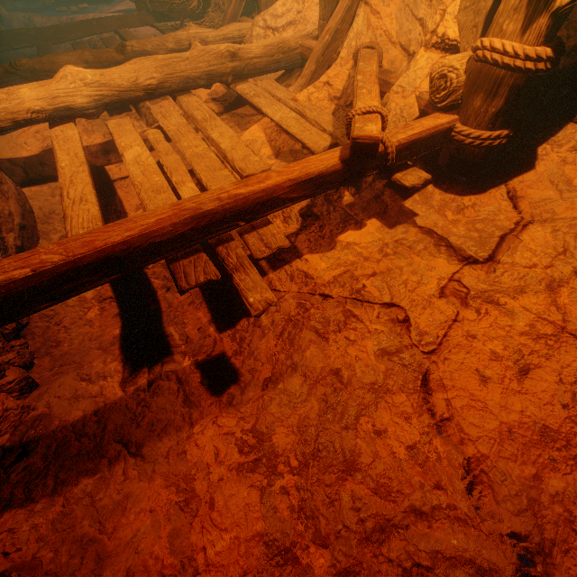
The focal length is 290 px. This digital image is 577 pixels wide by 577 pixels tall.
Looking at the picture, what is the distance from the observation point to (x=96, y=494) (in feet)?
4.57

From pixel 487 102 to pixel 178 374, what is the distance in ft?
9.17

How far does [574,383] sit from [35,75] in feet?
19.0

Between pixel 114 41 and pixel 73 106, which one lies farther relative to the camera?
pixel 114 41

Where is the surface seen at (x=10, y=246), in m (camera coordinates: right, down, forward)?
(-2.67, -0.40, 2.77)

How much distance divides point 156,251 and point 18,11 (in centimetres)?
1008

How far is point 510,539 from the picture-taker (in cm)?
113

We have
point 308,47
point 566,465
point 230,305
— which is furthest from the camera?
point 308,47

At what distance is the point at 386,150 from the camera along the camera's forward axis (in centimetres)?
200

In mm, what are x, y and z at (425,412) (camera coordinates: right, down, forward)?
(724, 657, 1528)

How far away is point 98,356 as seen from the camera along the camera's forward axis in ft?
6.98

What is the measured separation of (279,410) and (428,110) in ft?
9.07

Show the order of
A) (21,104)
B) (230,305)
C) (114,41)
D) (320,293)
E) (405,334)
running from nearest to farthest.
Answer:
(405,334), (320,293), (230,305), (21,104), (114,41)

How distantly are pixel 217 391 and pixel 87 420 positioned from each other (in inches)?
30.4

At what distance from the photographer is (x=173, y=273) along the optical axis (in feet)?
5.71

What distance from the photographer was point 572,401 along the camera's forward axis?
146 centimetres

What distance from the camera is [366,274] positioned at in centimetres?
215

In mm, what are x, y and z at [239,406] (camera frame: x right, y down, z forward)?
(-294, 704, 1726)

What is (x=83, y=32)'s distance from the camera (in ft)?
17.0

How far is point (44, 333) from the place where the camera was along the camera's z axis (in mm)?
2422

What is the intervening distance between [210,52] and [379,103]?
7.90 ft

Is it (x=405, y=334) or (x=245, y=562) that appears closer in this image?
(x=245, y=562)

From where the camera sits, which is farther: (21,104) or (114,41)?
(114,41)
